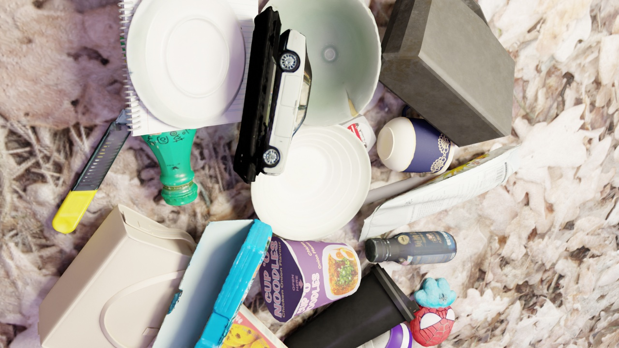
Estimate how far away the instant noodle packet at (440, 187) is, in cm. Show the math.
Endpoints: (361, 231), (519, 158)
True span: about 28.0 cm
Apparent span = sqrt((519 - 361)^2 + (231 - 158)^2) = 174 px
Focal length: about 440 px
Depth = focal length * true span / apparent span = 440 * 28.0 / 174 = 70.8 cm
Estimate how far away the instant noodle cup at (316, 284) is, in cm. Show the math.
Endpoints: (259, 277), (361, 277)
True span: about 15.3 cm
Apparent span = 361 - 259 = 102 px
Depth = focal length * true span / apparent span = 440 * 15.3 / 102 = 66.0 cm
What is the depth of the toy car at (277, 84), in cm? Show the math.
Endpoints: (274, 10), (248, 183)
True span: about 20.7 cm
Apparent span = sqrt((274 - 248)^2 + (183 - 10)^2) = 175 px
Depth = focal length * true span / apparent span = 440 * 20.7 / 175 = 52.0 cm
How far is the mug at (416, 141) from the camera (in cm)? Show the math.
Endpoints: (376, 147), (455, 147)
True span: about 11.8 cm
Apparent span = 455 - 376 = 79 px
Depth = focal length * true span / apparent span = 440 * 11.8 / 79 = 65.7 cm
